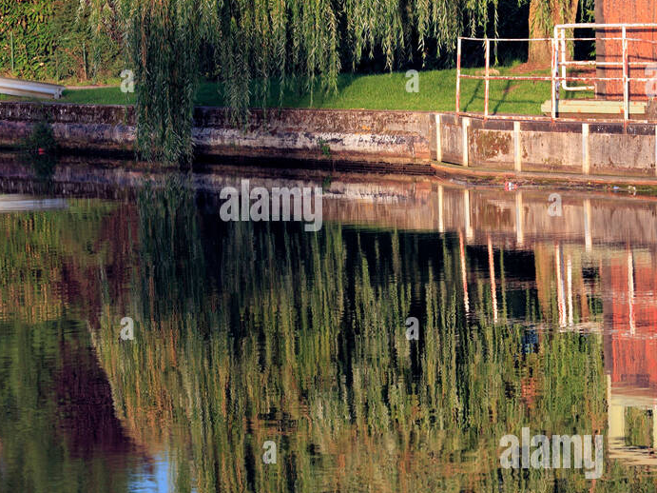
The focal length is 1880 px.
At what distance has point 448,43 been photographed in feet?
106

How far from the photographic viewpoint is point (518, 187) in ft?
94.6

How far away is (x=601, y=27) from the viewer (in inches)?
1131

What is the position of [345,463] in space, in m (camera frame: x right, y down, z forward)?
(0.11, 1.38, 11.95)

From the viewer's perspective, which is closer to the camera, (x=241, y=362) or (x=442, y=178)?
(x=241, y=362)

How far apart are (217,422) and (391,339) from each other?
11.0ft

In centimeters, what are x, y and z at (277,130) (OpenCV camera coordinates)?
(-92, -206, 3349)

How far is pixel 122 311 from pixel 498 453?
672 centimetres

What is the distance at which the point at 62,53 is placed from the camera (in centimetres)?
4689

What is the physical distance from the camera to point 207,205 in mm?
27257

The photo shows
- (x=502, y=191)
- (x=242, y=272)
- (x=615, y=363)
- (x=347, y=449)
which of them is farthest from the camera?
(x=502, y=191)

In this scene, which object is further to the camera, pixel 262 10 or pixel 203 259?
pixel 262 10

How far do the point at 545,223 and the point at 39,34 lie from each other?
2619 cm

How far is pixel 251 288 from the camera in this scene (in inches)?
762

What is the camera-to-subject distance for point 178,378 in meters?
14.8

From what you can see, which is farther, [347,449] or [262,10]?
[262,10]

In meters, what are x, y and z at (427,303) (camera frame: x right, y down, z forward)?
(0.95, 0.54, 18.07)

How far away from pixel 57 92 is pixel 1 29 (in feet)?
24.6

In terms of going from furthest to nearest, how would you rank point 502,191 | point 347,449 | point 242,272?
point 502,191
point 242,272
point 347,449

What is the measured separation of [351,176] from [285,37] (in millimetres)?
2814

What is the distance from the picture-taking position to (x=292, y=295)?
61.7 feet

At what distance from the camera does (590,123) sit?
2833 cm

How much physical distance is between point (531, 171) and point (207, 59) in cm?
712
